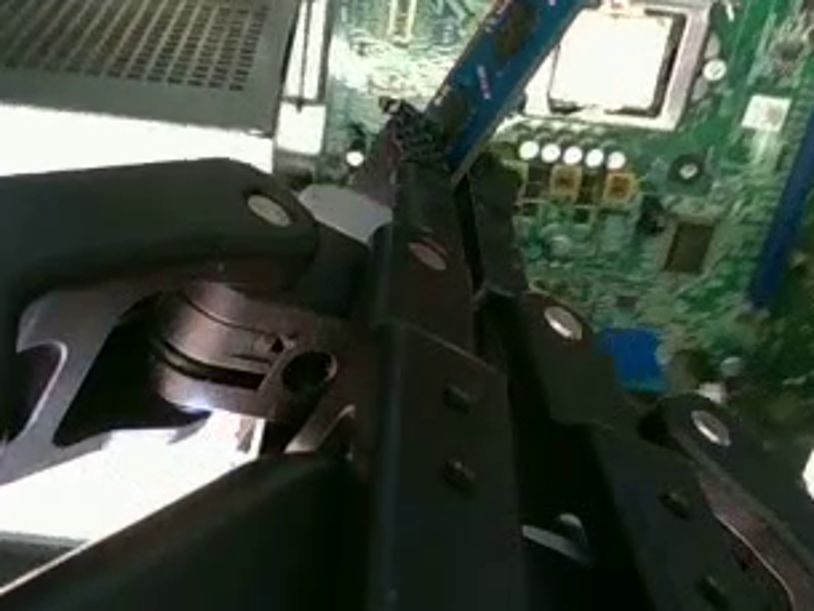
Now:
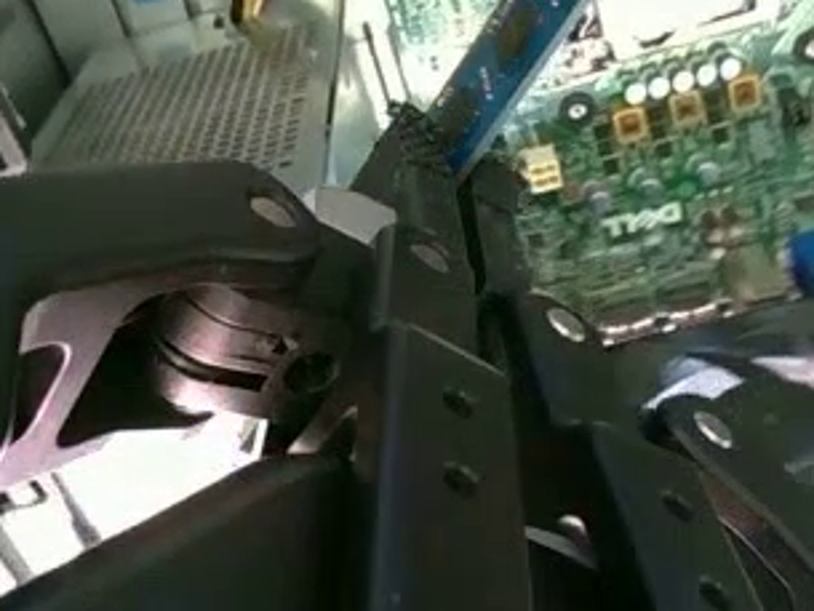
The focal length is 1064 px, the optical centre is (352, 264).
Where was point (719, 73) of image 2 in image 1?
[605, 161]
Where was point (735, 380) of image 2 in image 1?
hidden
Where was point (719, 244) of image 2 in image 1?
hidden
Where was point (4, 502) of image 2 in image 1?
out of view
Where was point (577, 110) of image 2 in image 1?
hidden
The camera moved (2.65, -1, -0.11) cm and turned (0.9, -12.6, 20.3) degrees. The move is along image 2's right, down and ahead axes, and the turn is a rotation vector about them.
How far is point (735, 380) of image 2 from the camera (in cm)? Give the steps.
Match in image 1: hidden, so can't triangulate
Estimated depth ≈ 30.8 cm
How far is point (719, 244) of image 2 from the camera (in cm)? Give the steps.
Match in image 1: hidden, so can't triangulate
Estimated depth ≈ 36.2 cm
